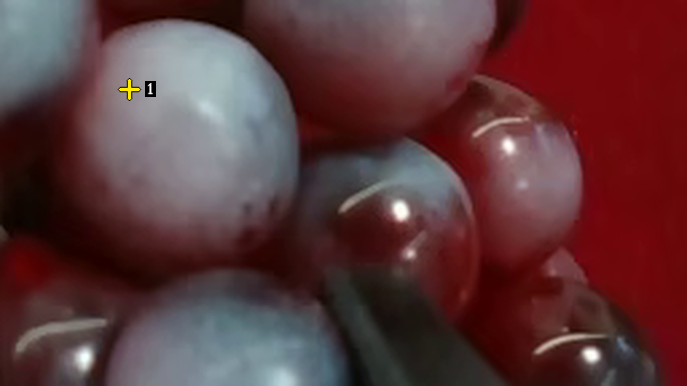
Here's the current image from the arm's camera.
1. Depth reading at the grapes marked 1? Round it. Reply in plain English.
The camera is separated from the grapes marked 1 by 11 cm.
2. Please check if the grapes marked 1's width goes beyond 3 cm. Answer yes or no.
No.
